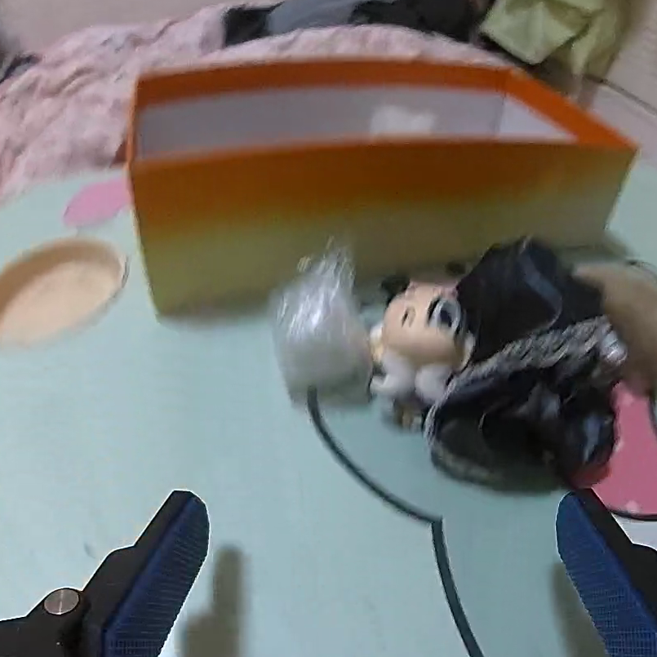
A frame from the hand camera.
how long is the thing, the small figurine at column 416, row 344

4.0cm.

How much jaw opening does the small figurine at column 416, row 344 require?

2.7cm.

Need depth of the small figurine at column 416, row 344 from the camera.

14.9cm.

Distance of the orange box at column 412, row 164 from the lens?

17.8cm.

